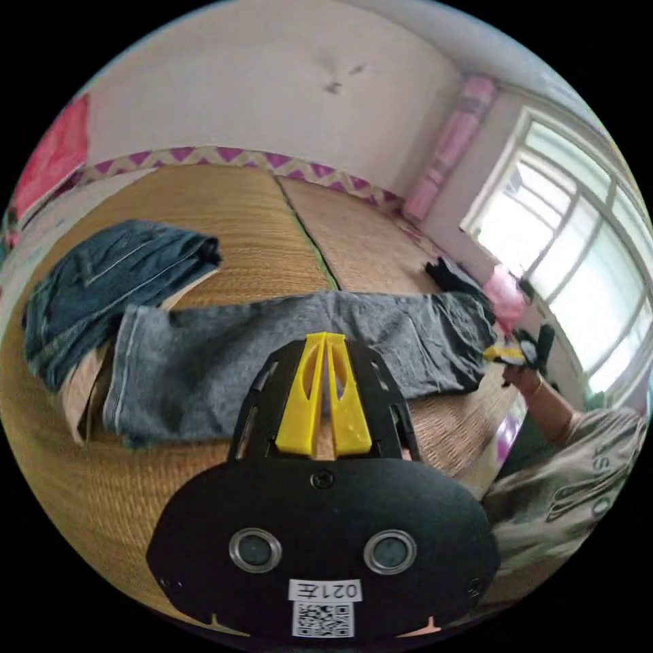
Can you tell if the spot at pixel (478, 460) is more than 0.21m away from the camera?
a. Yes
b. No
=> a.
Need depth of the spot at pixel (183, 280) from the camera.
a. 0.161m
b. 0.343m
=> b.
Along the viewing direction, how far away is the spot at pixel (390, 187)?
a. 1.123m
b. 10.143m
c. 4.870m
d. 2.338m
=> d.
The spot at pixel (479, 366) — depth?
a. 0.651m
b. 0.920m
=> a.
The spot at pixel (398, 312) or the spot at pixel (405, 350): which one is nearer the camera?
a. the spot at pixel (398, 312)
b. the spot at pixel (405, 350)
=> b.
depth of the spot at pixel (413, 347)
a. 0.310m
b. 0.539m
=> b.
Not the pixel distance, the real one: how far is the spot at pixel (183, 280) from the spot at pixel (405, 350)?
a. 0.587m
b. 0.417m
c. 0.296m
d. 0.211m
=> a.
